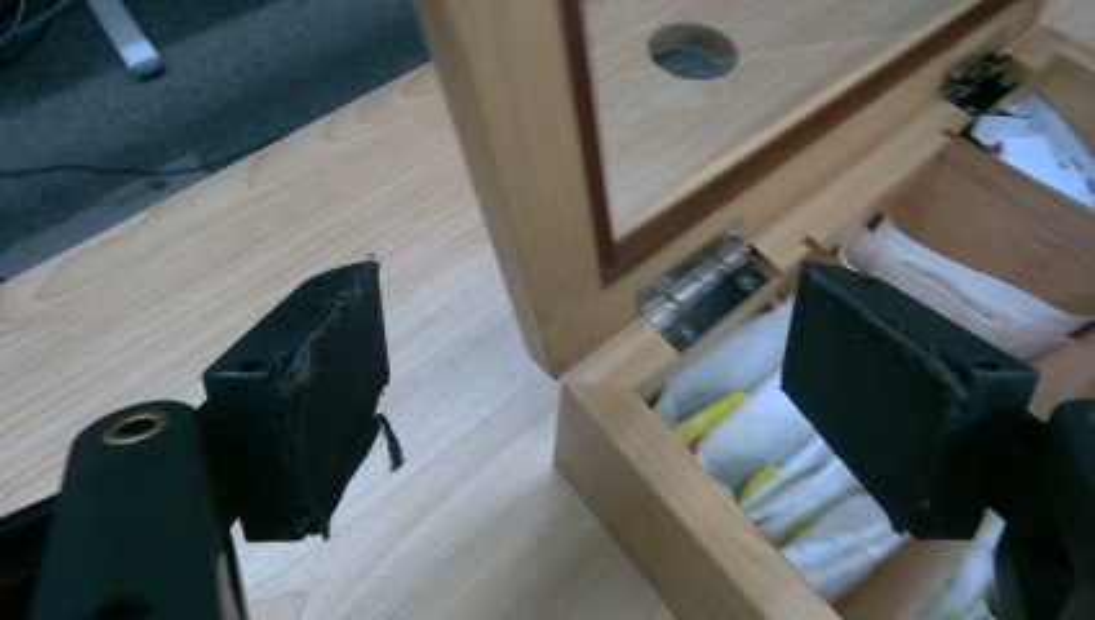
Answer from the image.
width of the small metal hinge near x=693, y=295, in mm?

I'd put it at 17 millimeters.

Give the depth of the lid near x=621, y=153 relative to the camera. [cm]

Maybe 26.9 centimeters.

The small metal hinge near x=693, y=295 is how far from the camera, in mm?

The depth is 145 millimeters.

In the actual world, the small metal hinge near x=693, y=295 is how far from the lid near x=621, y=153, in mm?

It's about 143 millimeters.

